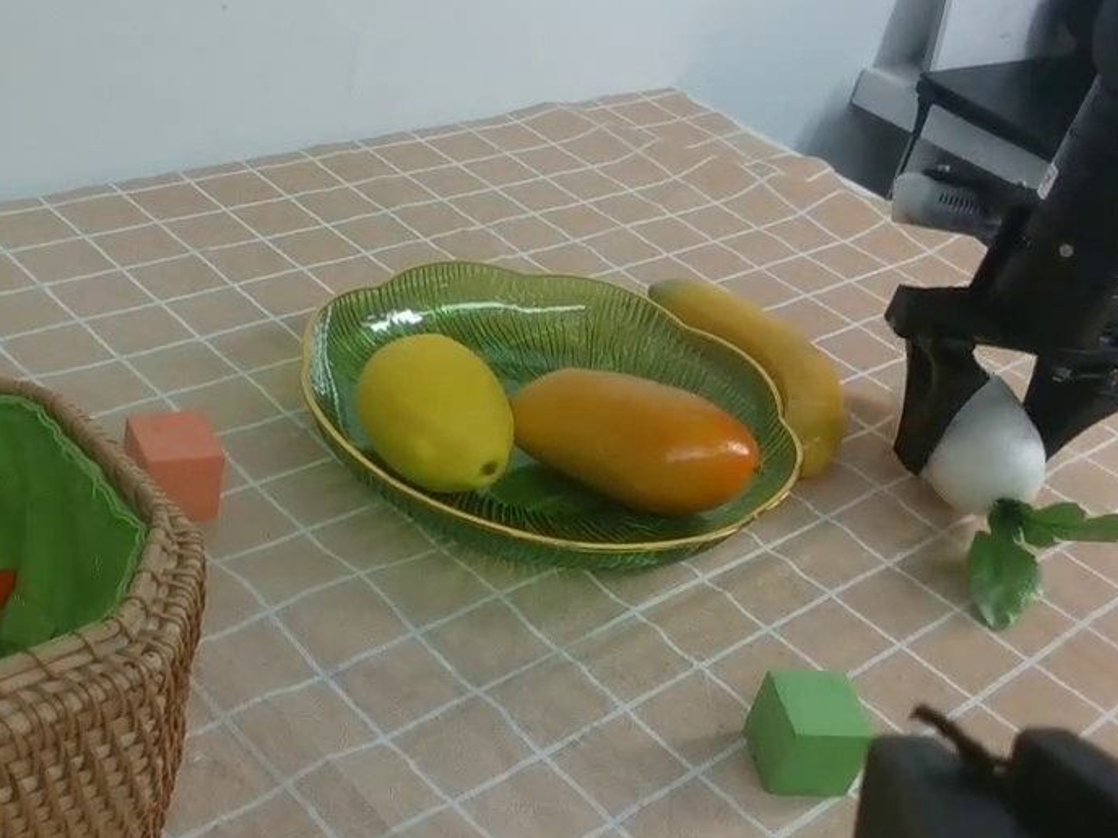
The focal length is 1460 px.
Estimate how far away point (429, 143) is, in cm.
114.3
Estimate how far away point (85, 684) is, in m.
0.40
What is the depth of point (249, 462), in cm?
74.2
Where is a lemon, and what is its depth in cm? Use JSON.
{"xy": [434, 403], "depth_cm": 69.5}
